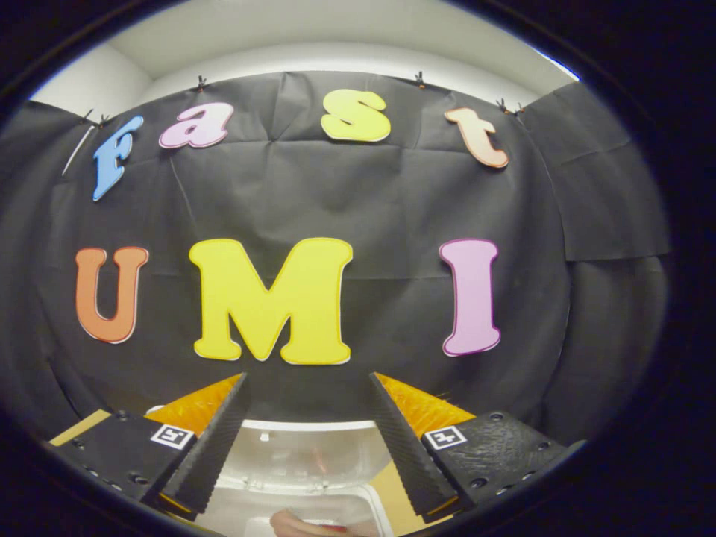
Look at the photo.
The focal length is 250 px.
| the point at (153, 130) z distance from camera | 412 millimetres |
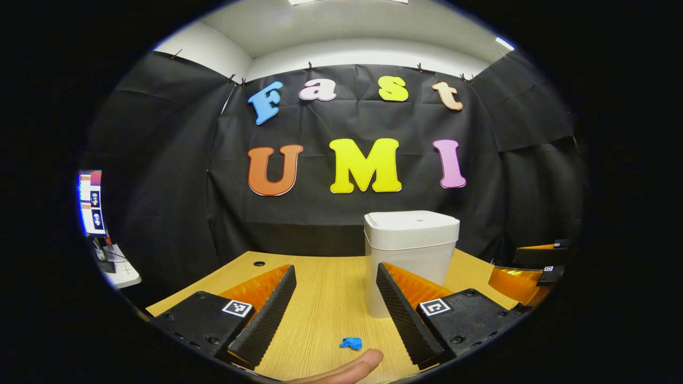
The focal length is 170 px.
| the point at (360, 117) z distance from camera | 766 millimetres |
